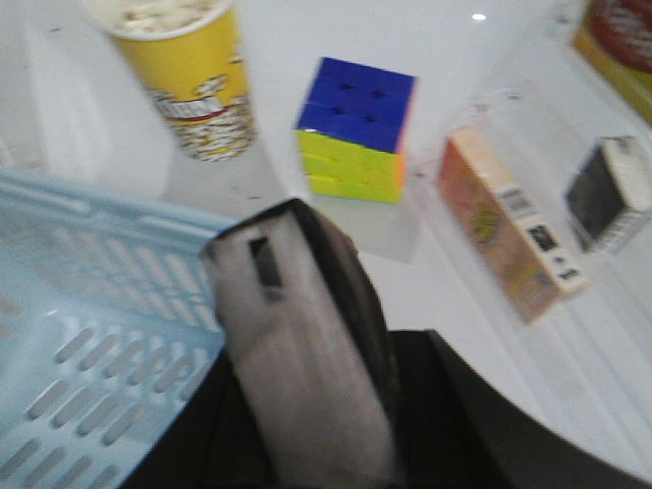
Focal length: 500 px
**Question:** How far away does point column 175, row 73 sit from the point where this was shot? Answer in a sentence.
**Answer:** I'd estimate 0.387 m.

**Question:** How far away does point column 109, row 268 sit from the point where this was shot? Answer in a sentence.
**Answer:** I'd estimate 0.343 m.

**Question:** How far away does point column 460, row 111 sit from the point where this was shot? Answer in a sentence.
**Answer:** I'd estimate 0.533 m.

**Question:** How far away does point column 634, row 456 sit from the point where this was shot? Answer in a sentence.
**Answer:** I'd estimate 0.384 m.

**Question:** How far away does point column 421, row 215 sit from the point where this was shot? Answer in a sentence.
**Answer:** I'd estimate 0.481 m.

**Question:** How far away does point column 213, row 422 sit from the point where this was shot? Answer in a sentence.
**Answer:** I'd estimate 0.087 m.

